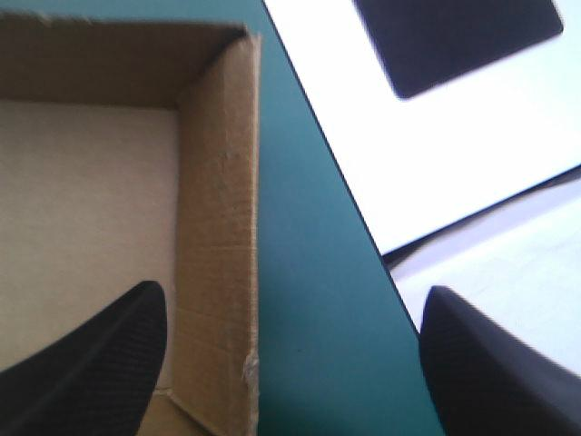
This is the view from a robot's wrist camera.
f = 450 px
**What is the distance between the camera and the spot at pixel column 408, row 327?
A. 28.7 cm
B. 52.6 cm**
A

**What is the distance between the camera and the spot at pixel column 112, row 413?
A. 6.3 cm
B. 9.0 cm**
B

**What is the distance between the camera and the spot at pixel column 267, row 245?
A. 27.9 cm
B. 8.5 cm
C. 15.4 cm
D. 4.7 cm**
A

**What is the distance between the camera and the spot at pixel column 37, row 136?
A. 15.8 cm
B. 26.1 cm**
B

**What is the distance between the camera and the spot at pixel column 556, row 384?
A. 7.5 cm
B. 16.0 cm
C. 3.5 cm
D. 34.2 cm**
A

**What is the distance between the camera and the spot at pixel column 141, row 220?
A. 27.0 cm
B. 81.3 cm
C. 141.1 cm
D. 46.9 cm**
A

